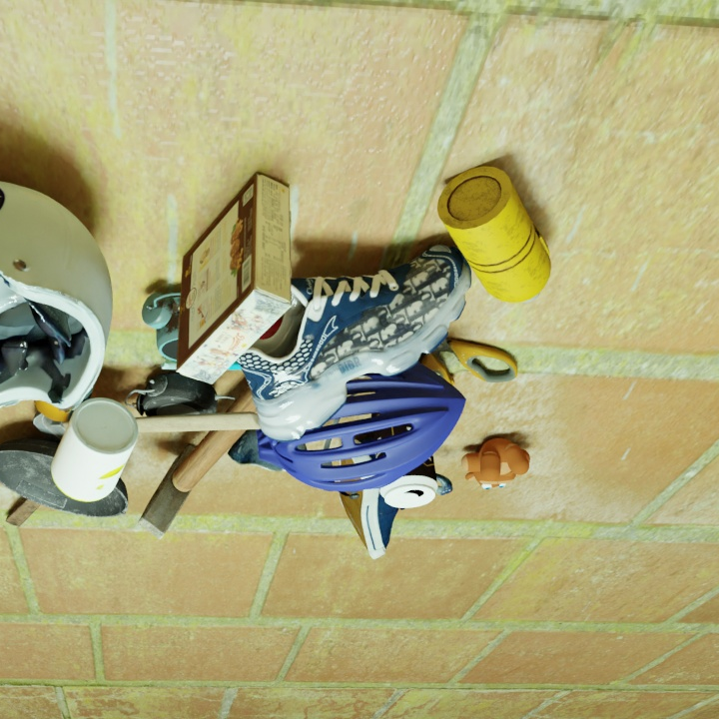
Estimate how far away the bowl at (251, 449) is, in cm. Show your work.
Edge pixels: (228, 451), (282, 470)
Physical size ~ 7.4 cm
Apparent size = sqrt((282 - 228)**2 + (470 - 451)**2) = 57 px
Focal length ~ 920 px
Distance = focal length * physical size / apparent size = 920 * 7.4 / 57 = 119.4 cm
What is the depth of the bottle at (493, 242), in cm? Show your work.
Edge pixels: (461, 172), (530, 298)
Physical size ~ 13.9 cm
Apparent size = sqrt((530 - 461)**2 + (298 - 172)**2) = 144 px
Distance = focal length * physical size / apparent size = 920 * 13.9 / 144 = 88.8 cm
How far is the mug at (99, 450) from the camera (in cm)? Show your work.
Edge pixels: (115, 400), (73, 500)
Physical size ~ 12.8 cm
Apparent size = sqrt((115 - 73)**2 + (500 - 400)**2) = 108 px
Distance = focal length * physical size / apparent size = 920 * 12.8 / 108 = 109.0 cm
